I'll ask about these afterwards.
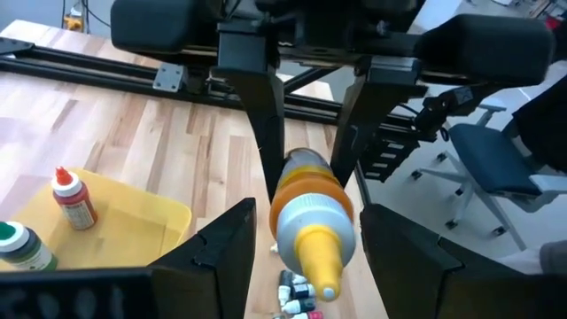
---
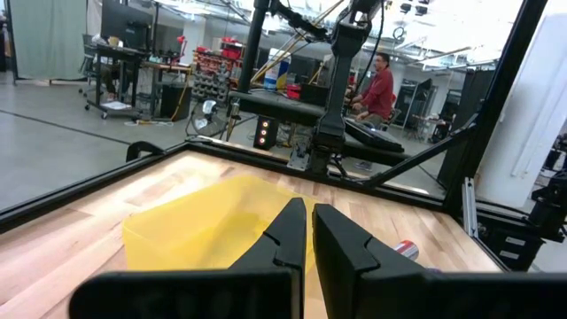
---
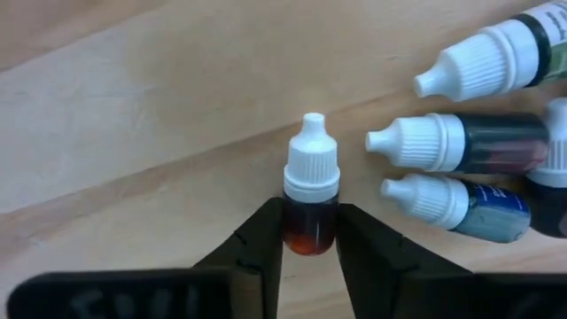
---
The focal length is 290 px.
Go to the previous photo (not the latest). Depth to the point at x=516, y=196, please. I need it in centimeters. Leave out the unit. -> 337.3
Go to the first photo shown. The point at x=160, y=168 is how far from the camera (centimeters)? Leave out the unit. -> 50.3
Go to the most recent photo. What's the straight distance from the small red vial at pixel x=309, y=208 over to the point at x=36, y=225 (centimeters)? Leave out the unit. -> 11.1
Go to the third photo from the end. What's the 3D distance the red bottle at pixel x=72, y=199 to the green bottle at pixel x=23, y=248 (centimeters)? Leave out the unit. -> 6.9
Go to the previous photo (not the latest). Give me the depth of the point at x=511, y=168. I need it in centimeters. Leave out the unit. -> 341.0
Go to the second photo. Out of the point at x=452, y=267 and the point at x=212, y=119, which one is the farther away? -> point at x=212, y=119
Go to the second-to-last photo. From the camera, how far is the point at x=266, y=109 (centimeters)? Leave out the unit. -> 97.9
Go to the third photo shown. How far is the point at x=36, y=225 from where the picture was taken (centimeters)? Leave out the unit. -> 11.5
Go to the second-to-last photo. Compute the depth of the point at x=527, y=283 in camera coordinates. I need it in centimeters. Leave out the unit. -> 3.7
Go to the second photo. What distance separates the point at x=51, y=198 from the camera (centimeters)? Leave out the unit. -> 47.4
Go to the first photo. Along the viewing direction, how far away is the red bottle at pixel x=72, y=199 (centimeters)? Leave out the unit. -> 35.0
